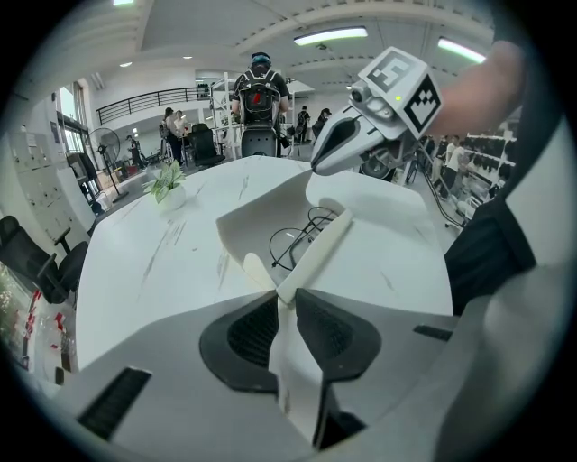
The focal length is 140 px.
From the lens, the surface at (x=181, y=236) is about 179 millimetres away.
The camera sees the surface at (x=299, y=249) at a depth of 151 millimetres.
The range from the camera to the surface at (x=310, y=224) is 181 millimetres.
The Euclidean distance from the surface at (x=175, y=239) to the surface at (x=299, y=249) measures 187 millimetres.
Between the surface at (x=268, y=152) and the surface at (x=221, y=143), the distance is 2025 millimetres.
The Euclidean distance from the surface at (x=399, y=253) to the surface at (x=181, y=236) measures 320 millimetres.
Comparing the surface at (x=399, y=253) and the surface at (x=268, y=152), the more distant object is the surface at (x=268, y=152).
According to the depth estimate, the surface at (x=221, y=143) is 2401 millimetres from the camera.
